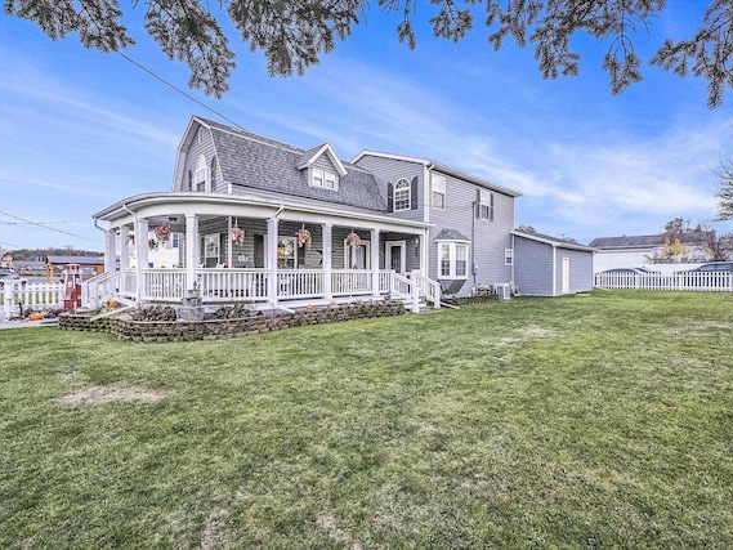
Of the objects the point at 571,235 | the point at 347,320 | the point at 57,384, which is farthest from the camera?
the point at 571,235

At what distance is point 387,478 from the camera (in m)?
2.61

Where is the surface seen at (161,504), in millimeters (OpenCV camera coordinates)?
(-1305, 1467, 2391)

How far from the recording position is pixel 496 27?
396cm

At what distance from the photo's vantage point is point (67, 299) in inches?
450

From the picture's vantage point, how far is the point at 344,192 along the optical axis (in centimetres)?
1554

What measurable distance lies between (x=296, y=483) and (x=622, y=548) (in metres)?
1.96

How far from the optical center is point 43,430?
3552 millimetres

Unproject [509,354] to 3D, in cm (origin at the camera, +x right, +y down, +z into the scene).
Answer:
(245, 136, 617)

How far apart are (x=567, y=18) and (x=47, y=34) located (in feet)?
16.4

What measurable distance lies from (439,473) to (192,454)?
1988 millimetres

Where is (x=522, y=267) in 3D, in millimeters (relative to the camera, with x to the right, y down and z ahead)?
(8668, -426, 20021)

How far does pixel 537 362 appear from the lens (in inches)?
221

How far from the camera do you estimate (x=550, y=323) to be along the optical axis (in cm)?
947

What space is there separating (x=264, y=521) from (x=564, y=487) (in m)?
1.96

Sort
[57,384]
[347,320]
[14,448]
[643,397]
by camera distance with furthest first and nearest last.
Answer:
1. [347,320]
2. [57,384]
3. [643,397]
4. [14,448]

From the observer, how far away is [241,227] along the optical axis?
13.1m

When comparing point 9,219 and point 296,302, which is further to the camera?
point 9,219

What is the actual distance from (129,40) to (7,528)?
4.04m

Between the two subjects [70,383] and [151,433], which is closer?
[151,433]

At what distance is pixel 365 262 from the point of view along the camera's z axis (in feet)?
53.7

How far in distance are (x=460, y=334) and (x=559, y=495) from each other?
237 inches

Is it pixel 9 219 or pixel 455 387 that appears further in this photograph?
pixel 9 219
